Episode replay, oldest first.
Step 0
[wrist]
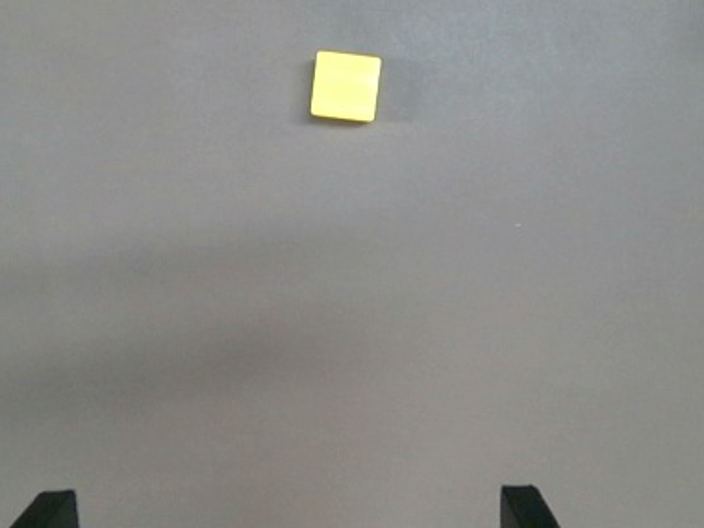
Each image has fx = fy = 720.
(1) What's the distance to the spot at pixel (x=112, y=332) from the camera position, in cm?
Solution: 63.3 cm, roughly.
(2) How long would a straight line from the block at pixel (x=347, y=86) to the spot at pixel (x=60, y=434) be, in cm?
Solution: Somewhere around 40.5 cm.
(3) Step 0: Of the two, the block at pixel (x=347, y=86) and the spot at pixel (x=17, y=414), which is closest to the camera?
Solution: That would be the block at pixel (x=347, y=86).
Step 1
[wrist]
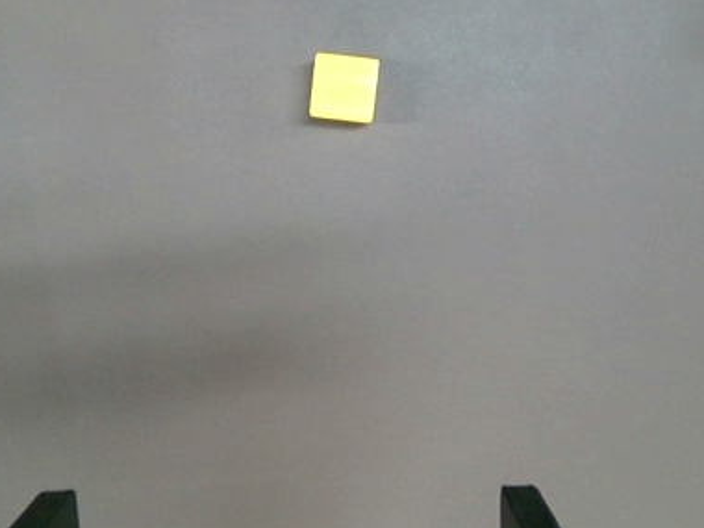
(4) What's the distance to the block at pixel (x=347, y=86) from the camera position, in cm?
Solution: Looks like 55.8 cm.
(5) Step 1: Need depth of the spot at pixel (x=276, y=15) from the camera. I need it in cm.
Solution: It's roughly 58.4 cm from the lens.
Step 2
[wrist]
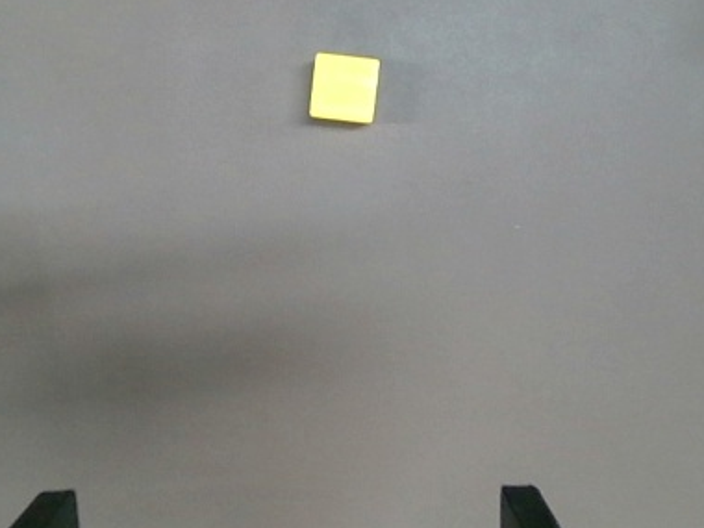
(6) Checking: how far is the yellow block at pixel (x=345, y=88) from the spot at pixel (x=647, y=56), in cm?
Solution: It comes to 25.6 cm.
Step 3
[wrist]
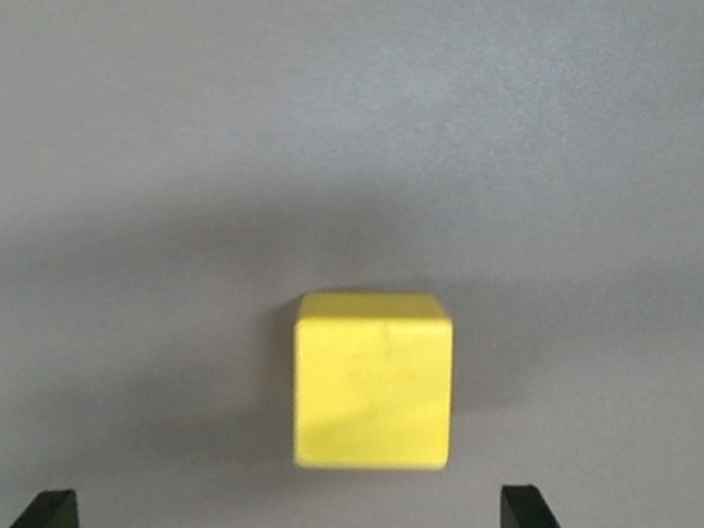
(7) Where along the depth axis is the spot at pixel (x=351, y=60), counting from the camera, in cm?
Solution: Its depth is about 26.3 cm.
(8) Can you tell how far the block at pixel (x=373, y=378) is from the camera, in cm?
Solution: Roughly 23.1 cm from the viewpoint.
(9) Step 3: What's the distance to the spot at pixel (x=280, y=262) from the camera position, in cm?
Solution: The depth is 27.3 cm.
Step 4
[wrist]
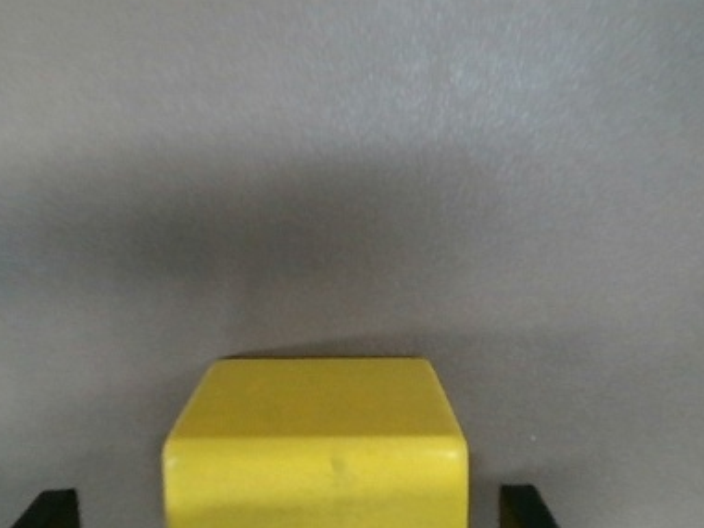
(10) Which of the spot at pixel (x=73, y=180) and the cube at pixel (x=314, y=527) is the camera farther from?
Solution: Farther: the spot at pixel (x=73, y=180)
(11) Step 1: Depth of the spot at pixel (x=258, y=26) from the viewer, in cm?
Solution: 58.6 cm.
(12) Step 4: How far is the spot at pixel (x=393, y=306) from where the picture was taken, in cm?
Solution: 15.9 cm or so.
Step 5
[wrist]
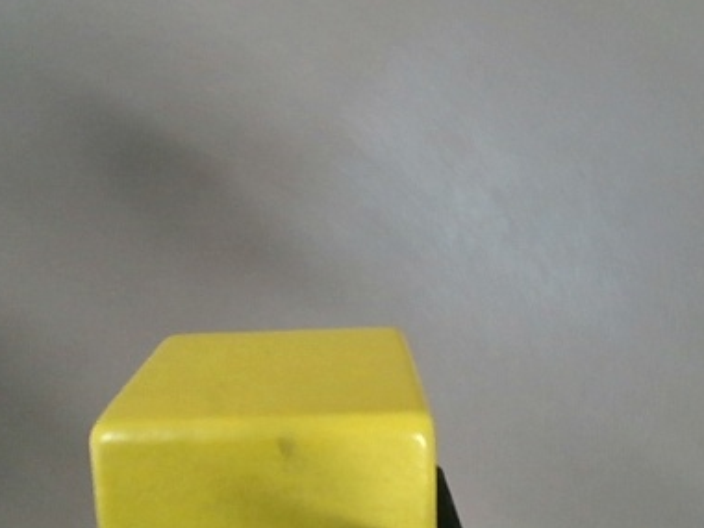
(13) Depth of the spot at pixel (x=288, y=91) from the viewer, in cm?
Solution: Estimated at 38.0 cm.
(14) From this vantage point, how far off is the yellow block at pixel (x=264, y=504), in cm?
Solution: I'd say 11.3 cm.
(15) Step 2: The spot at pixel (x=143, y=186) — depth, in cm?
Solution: The camera is 60.9 cm from the spot at pixel (x=143, y=186).
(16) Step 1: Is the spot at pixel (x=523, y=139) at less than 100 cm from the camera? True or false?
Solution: true
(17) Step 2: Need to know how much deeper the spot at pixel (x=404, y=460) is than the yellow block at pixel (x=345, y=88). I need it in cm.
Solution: It's 10.1 cm farther away.
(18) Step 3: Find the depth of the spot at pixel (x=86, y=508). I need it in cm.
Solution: Maybe 28.5 cm.
